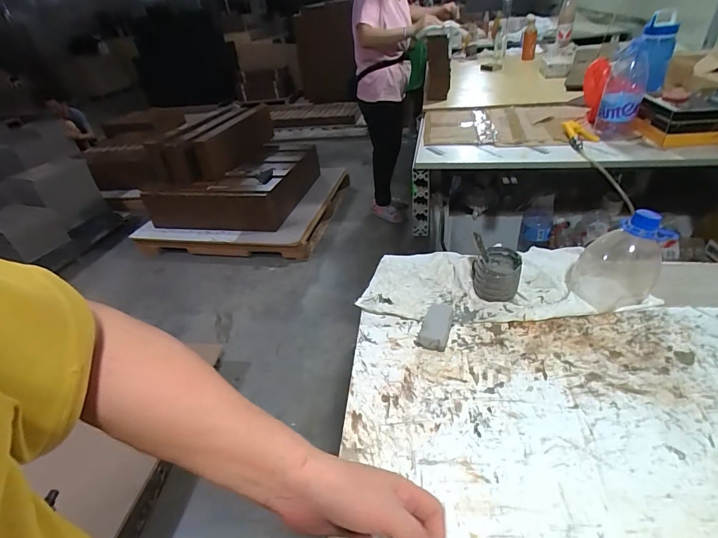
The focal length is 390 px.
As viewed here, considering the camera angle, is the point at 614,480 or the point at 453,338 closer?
the point at 614,480

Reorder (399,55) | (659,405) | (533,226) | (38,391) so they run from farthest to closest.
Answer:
(399,55), (533,226), (659,405), (38,391)

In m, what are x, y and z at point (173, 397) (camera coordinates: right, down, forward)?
(-0.133, 0.093, 0.278)

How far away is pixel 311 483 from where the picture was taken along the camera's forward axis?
0.884ft

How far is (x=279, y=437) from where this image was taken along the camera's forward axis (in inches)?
11.16

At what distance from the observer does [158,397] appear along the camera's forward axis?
0.28 m

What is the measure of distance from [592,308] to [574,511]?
0.29 meters

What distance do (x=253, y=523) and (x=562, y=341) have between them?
3.853 ft

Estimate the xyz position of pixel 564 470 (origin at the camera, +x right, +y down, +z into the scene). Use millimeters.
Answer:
(202, 198, 379)

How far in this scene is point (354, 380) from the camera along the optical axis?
0.49m

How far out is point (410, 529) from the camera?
268 millimetres

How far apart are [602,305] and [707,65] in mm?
1343

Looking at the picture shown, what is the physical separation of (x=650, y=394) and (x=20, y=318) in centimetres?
57.6

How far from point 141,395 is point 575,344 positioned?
497mm

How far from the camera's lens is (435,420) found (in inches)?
17.04

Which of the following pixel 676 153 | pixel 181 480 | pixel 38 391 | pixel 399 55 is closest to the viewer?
pixel 38 391

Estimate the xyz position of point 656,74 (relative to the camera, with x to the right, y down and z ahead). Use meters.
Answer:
(0.983, -0.643, 1.278)

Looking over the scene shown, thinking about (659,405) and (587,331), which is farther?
(587,331)

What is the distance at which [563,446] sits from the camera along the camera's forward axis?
0.40 meters

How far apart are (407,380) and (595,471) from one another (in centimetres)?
20.8

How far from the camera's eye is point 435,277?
2.100ft

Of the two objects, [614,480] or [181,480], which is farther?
[181,480]

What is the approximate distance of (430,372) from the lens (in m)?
0.49
